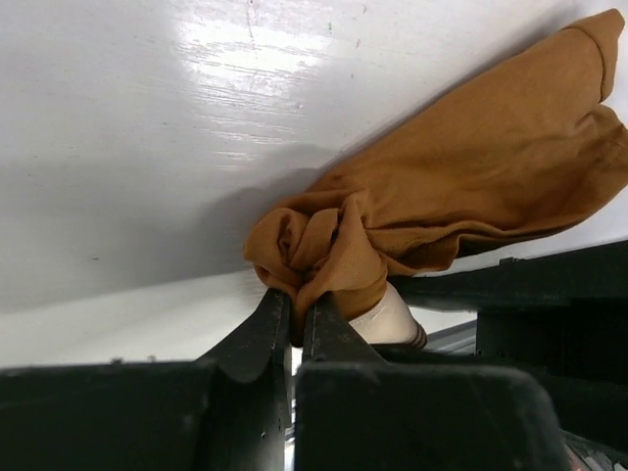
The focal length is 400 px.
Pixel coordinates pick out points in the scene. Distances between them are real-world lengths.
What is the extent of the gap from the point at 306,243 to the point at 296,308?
22 mm

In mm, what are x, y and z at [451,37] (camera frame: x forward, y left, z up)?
(120, -42, 60)

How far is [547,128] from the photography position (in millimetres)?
149

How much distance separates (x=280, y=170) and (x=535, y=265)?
0.098 m

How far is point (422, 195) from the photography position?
0.155 metres

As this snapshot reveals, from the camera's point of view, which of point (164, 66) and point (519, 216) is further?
point (519, 216)

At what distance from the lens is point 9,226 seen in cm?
9.6

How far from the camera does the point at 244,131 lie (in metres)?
0.109

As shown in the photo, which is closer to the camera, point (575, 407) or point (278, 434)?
point (278, 434)

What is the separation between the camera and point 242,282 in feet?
0.504

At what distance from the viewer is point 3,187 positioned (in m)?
0.090

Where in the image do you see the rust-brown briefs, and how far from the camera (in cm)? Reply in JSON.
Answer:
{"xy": [469, 166], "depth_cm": 15.3}

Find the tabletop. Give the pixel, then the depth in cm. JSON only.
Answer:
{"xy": [143, 145], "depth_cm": 9.9}

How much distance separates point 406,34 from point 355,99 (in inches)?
0.88

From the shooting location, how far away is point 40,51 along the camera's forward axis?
0.251 feet

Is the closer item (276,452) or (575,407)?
(276,452)

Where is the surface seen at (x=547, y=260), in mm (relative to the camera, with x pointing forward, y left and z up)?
(142, -84, -9)

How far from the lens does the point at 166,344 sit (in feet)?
0.519

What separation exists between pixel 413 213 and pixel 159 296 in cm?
9.9
